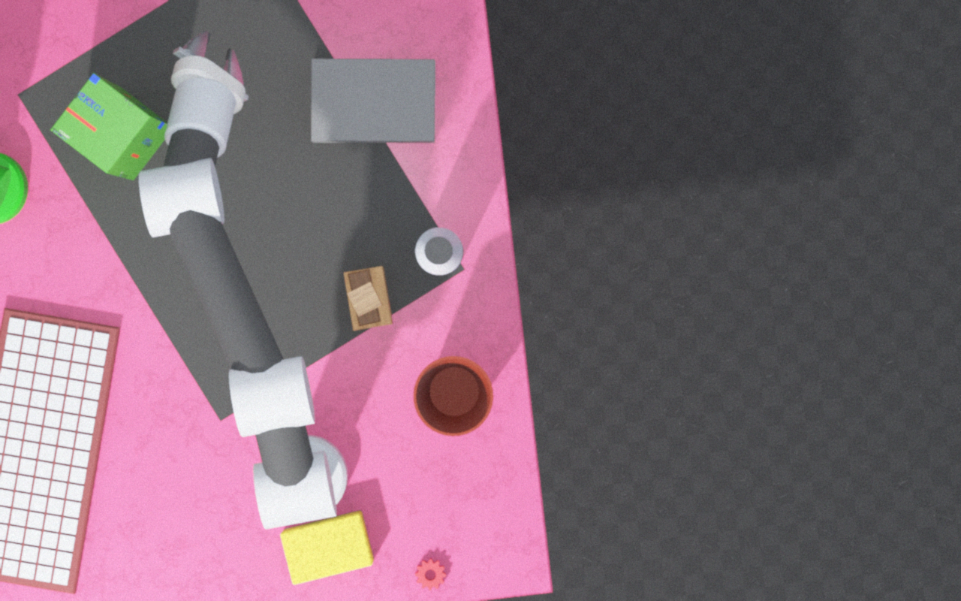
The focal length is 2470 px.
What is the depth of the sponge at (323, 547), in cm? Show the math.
Actual size ~ 9.3 cm
Endpoints: (286, 557), (368, 536)
Size in pixels = sqrt((368 - 286)**2 + (557 - 536)**2) = 85 px
Distance = focal length * actual size / size in pixels = 2470 * 9.3 / 85 = 270.2 cm
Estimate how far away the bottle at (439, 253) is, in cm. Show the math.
Actual size ~ 5.0 cm
Endpoints: (439, 228), (439, 274)
Size in pixels = 274 - 228 = 46 px
Distance = focal length * actual size / size in pixels = 2470 * 5.0 / 46 = 268.5 cm
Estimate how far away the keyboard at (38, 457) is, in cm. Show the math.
Actual size ~ 30.0 cm
Endpoints: (17, 584), (62, 318)
Size in pixels = sqrt((62 - 17)**2 + (584 - 318)**2) = 270 px
Distance = focal length * actual size / size in pixels = 2470 * 30.0 / 270 = 274.4 cm
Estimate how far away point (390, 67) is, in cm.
271.5
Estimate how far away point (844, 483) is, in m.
3.38
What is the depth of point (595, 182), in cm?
337.7
